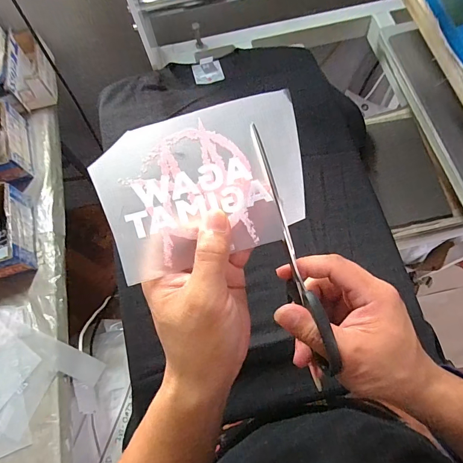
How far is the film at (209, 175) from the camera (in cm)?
23.3
